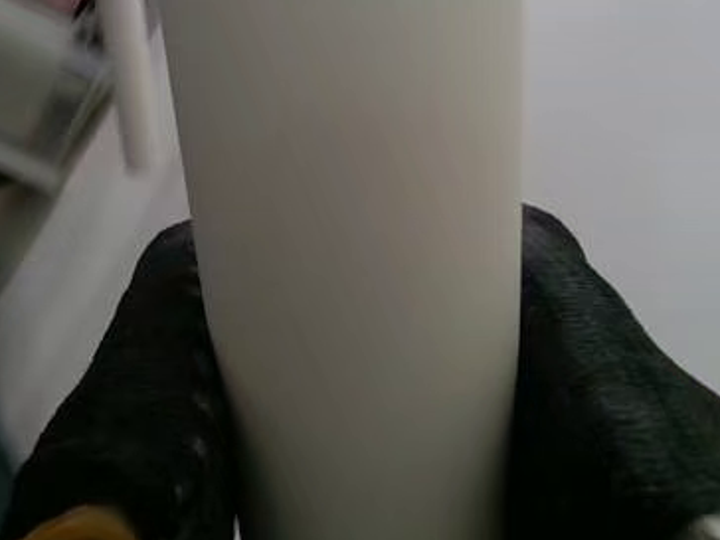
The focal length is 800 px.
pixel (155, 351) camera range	6.4 cm.
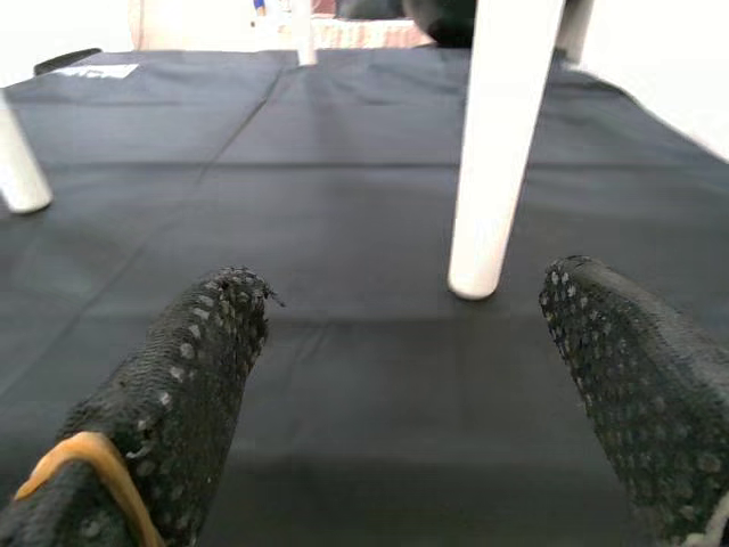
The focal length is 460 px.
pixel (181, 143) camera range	43.6 cm.
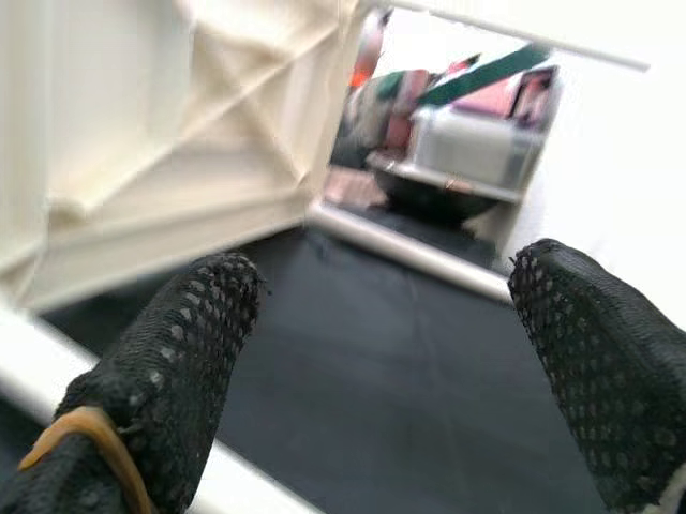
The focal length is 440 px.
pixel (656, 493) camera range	6.1 cm.
